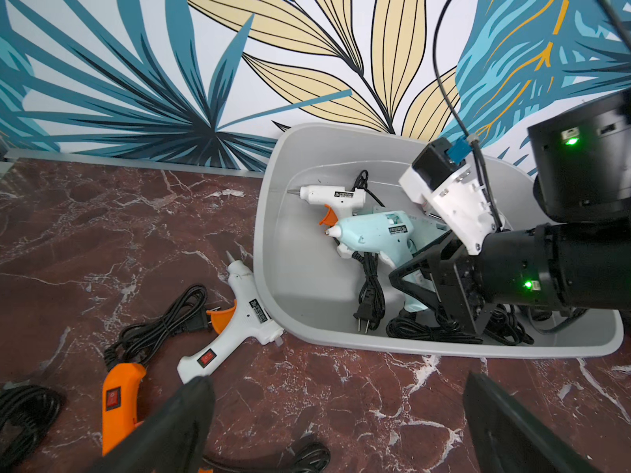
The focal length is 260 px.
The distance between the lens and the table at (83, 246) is 0.35 m.
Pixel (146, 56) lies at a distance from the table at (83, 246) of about 0.24 m.
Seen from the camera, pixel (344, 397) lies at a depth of 0.30 m.
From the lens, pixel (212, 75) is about 0.37 m away.
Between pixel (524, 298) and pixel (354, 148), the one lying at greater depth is pixel (354, 148).
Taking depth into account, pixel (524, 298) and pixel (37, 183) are 0.58 m apart.
